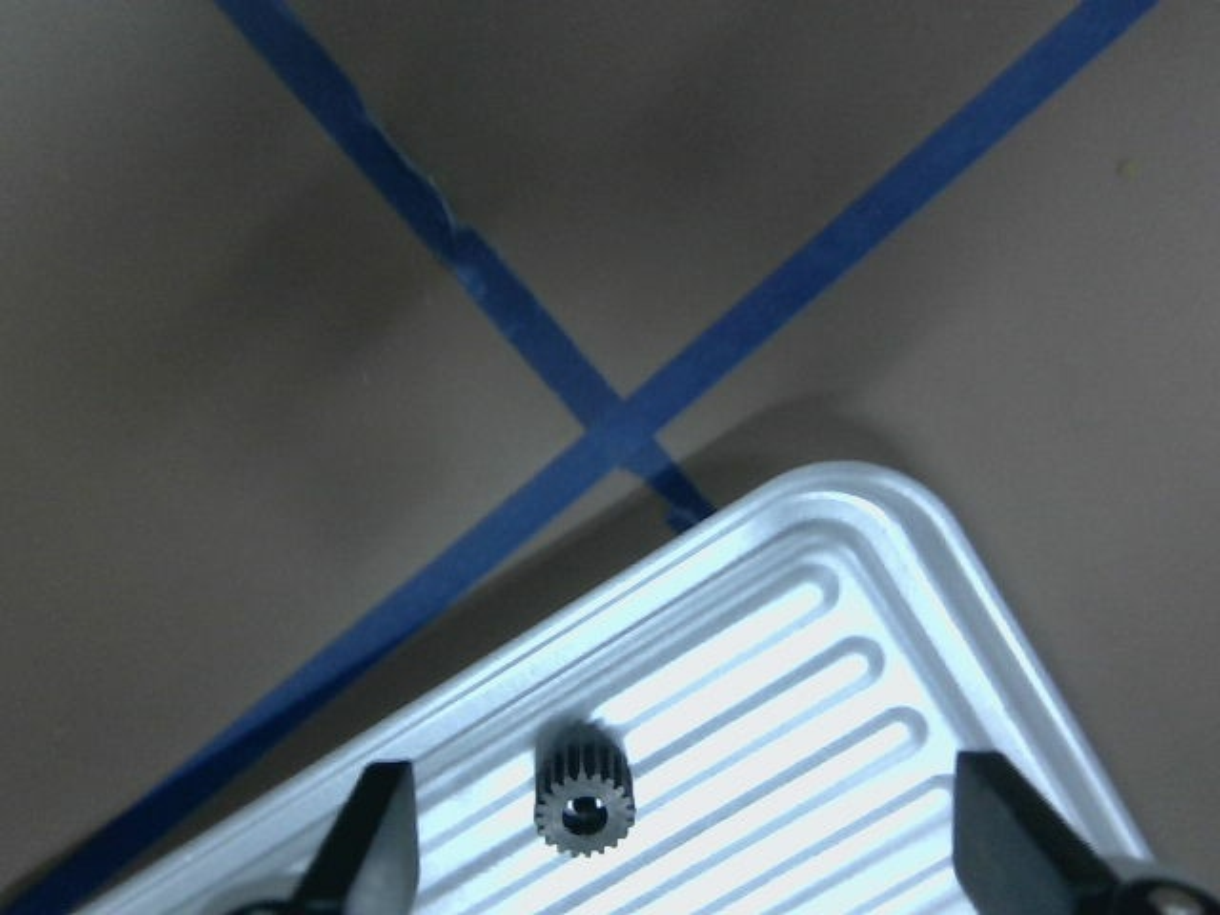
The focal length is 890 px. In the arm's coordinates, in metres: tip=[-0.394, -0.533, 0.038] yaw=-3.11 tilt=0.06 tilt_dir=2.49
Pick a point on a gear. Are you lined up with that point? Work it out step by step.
Gear: at (586, 805)
Where the gripper would land: (659, 695)
Error right in the image ≈ -0.017 m
Error up in the image ≈ -0.020 m
Image right, in the arm's axes = (cos(yaw), sin(yaw)) = (cos(-3.11), sin(-3.11)) = (-1.000, -0.032)
Image up, in the arm's axes = (-sin(yaw), cos(yaw)) = (0.032, -1.000)
Move = error right × image right + error up × image up = -0.017 × (-1.000, -0.032) + (-0.020) × (0.032, -1.000) = (0.016, 0.021) m
Target = tip + move = (-0.394, -0.533) + (0.016, 0.021) = (-0.378, -0.512) m
Distance to move = √(0.016² + 0.021²) = 0.026 m
Lined up (within 0.02 m)? 0.026 ≥ 0.02, so no
